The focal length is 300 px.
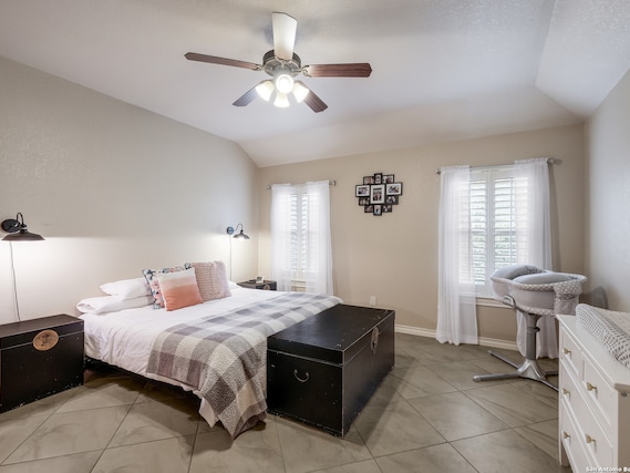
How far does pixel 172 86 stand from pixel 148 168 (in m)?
1.05

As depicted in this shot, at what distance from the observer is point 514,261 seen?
10.8 feet

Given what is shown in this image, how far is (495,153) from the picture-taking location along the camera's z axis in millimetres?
3444

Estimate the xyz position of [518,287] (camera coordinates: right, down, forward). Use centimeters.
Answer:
(183, 46, 258)

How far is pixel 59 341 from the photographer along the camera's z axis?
8.30 ft

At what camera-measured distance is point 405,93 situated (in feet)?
9.91

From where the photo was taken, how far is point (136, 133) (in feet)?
11.4

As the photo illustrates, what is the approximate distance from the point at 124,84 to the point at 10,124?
38.1 inches

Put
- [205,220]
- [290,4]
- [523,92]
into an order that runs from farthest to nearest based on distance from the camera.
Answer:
[205,220] > [523,92] > [290,4]

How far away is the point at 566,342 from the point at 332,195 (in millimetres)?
3404

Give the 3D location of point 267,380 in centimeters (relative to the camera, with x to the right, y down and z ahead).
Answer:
(-34, 106, 219)

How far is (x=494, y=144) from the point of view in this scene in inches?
136

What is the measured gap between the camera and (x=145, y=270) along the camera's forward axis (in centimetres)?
322

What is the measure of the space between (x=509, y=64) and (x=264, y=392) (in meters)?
3.29

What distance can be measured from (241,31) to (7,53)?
2.01m

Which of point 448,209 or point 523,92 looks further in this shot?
point 448,209

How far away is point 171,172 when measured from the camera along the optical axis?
3830 mm

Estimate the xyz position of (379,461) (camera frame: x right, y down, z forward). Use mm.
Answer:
(377, 1310, 1711)

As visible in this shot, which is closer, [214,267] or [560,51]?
[560,51]

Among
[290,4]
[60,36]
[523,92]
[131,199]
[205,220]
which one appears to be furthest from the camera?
[205,220]

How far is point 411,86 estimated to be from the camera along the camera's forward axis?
2.88m

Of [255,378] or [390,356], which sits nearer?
[255,378]

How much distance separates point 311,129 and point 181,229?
7.25ft
